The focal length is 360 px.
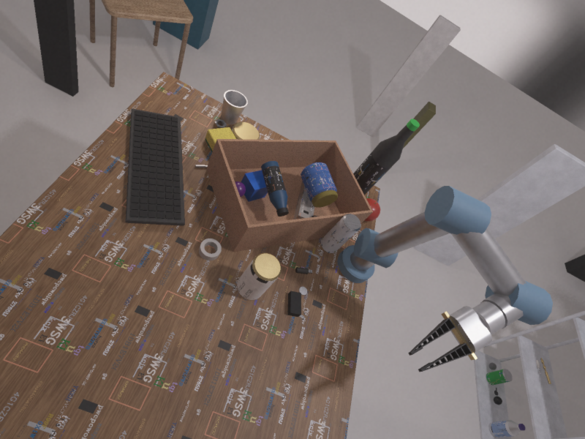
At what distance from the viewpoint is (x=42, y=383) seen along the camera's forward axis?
2.025 ft

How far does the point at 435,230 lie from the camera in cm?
72.1

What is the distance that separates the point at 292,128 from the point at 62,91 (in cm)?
138.3

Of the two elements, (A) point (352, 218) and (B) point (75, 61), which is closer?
(A) point (352, 218)

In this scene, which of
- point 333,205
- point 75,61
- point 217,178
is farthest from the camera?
point 75,61

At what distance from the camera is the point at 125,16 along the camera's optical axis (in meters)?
1.791

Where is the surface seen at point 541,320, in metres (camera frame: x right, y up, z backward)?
(0.487, -0.198, -0.712)

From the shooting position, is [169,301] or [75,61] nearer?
[169,301]

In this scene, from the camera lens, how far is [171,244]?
2.772ft

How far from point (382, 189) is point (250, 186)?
181.8 centimetres

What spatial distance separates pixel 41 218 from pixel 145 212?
0.664 ft

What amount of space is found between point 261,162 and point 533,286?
0.725 meters

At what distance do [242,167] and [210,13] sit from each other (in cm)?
195.0

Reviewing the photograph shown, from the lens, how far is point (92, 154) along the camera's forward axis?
0.884 metres

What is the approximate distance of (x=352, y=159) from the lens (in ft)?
8.740

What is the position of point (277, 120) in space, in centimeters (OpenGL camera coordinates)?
(-10.5, 69.5, -255.1)

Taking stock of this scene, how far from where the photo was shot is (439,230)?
714mm

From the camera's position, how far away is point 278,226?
86.2 cm

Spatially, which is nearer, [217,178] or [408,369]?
[217,178]

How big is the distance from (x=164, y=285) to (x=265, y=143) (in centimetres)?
45.1

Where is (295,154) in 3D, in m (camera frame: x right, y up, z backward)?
(0.008, 0.193, -1.087)

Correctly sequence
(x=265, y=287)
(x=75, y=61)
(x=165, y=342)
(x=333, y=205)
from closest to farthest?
1. (x=165, y=342)
2. (x=265, y=287)
3. (x=333, y=205)
4. (x=75, y=61)

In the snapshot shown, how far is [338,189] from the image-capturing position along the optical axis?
1113 mm
